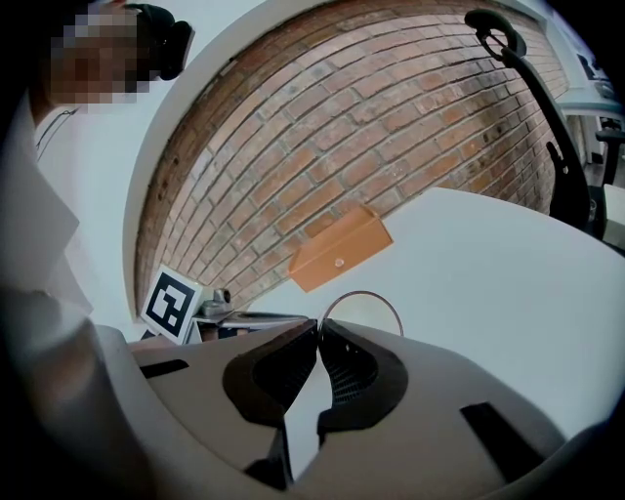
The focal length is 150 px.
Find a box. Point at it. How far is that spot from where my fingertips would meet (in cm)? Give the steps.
Where the fingertips would meet: at (308, 317), depth ~ 10.7 cm
Box: at (356, 236), depth ~ 29.4 cm
Ahead = object depth - fingertip depth = 29.4 - 10.7 = 18.7 cm
Right of the fingertips ~ 8.8 cm
Down from the fingertips ~ -7.7 cm
Total distance = sqrt(ahead**2 + right**2 + down**2) = sqrt(18.7**2 + 8.8**2 + (-7.7)**2) = 22.1 cm
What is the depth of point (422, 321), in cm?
14.1
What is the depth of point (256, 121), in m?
0.32
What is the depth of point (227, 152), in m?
0.36
